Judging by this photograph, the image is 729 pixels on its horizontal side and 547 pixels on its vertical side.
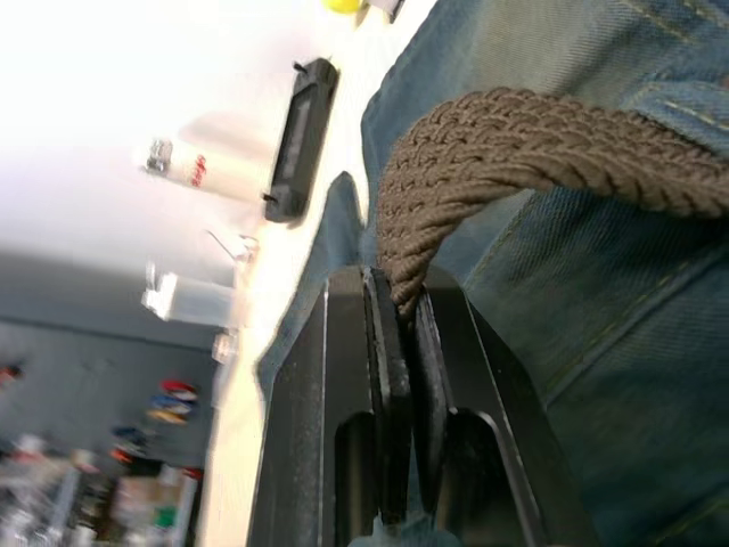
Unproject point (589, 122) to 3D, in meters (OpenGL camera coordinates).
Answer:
(0.037, 0.023, -0.071)

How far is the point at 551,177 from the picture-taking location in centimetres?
6.5

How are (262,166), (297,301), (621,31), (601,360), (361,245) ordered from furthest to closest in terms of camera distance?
(262,166) → (297,301) → (361,245) → (621,31) → (601,360)

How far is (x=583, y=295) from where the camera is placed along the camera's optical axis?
0.098 meters

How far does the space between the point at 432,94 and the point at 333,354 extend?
0.247 metres

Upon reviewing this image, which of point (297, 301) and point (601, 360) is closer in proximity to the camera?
point (601, 360)

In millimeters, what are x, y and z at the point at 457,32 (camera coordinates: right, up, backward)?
(54, 135, -254)

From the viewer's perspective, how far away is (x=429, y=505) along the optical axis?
0.066m

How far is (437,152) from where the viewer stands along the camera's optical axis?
0.250ft

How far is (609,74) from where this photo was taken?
0.130 meters

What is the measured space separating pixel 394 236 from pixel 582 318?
0.164 ft

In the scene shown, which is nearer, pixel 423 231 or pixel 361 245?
pixel 423 231

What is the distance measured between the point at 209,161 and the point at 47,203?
350mm

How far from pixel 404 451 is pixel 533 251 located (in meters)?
0.065

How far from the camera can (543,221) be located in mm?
107

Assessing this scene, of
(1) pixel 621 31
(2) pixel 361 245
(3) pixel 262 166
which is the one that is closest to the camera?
(1) pixel 621 31

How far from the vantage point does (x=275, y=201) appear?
578 millimetres

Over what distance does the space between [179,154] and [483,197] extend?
715 mm

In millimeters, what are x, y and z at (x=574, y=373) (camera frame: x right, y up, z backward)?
(47, -23, -97)

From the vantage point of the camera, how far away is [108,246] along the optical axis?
2.937 feet

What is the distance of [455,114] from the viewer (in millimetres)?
78

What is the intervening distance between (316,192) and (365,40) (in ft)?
0.557
